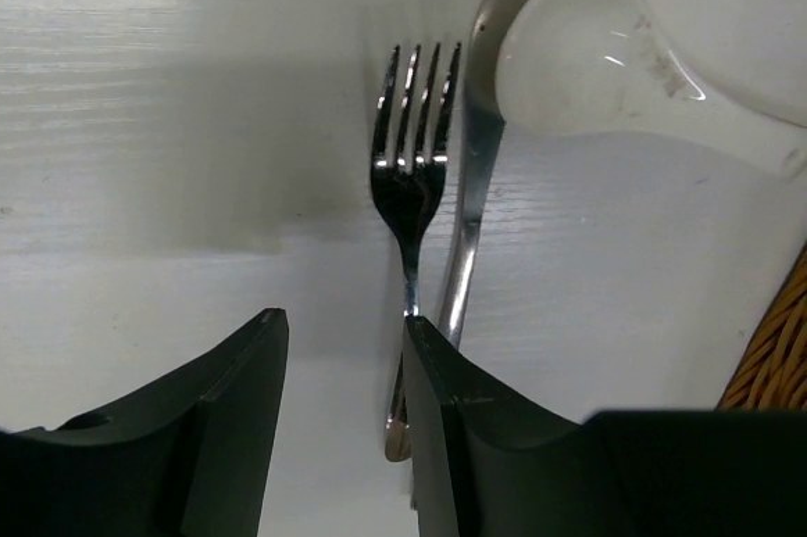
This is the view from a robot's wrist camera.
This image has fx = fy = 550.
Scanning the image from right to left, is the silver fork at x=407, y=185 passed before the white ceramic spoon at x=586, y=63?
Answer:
no
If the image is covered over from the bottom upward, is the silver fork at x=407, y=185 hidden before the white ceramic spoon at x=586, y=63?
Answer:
yes
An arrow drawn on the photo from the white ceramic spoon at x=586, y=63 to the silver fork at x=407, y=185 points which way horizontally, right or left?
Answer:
left
